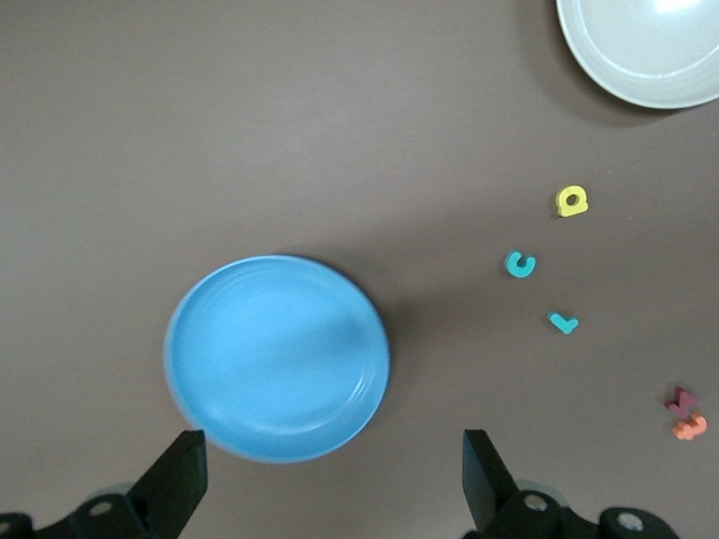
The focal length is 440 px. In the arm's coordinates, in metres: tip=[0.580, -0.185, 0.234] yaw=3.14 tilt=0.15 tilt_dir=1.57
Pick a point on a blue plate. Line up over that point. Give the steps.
Blue plate: at (278, 350)
Spot straight below the gripper: (350, 285)
Error right in the image ≈ -0.071 m
Error up in the image ≈ -0.065 m
Image right, in the arm's axes = (cos(yaw), sin(yaw)) = (cos(3.14), sin(3.14)) = (-1.000, 0.002)
Image up, in the arm's axes = (-sin(yaw), cos(yaw)) = (-0.002, -1.000)
Move = error right × image right + error up × image up = -0.071 × (-1.000, 0.002) + (-0.065) × (-0.002, -1.000) = (0.071, 0.065) m
New position = tip + move = (0.580, -0.185) + (0.071, 0.065) = (0.651, -0.120) m
Distance to move = √(0.071² + 0.065²) = 0.096 m
Lined up before the move (within 0.02 m)? 0.096 ≥ 0.02, so no
